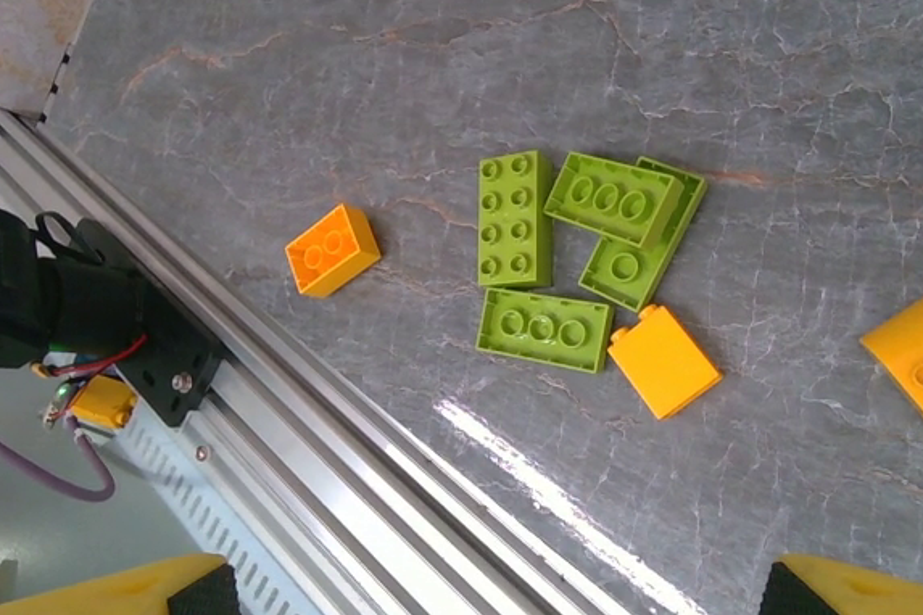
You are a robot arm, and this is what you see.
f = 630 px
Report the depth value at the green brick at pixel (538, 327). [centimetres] 30 cm
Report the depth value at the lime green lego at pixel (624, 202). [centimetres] 27 cm
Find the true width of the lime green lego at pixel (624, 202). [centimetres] 3 cm
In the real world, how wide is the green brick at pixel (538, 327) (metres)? 0.03 m
